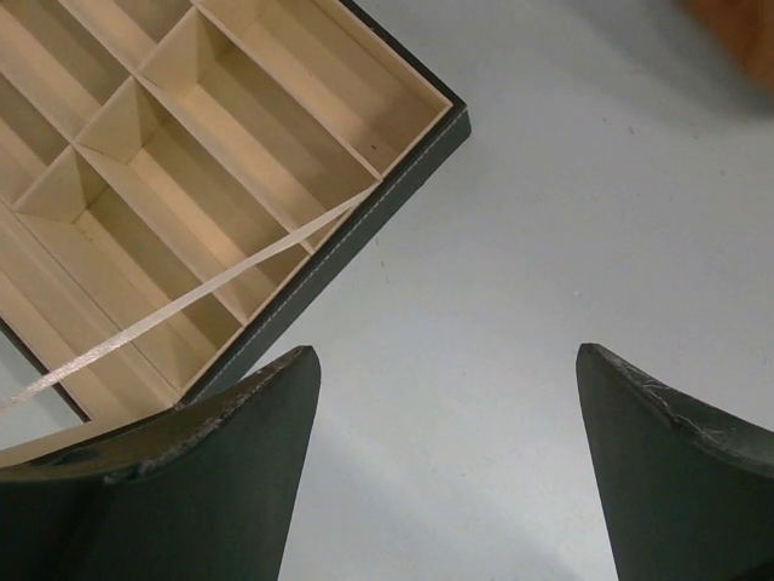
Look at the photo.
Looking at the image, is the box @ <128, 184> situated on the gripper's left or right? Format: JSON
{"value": "left"}
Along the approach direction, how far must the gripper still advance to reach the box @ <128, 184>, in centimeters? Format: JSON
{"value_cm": 18.6}
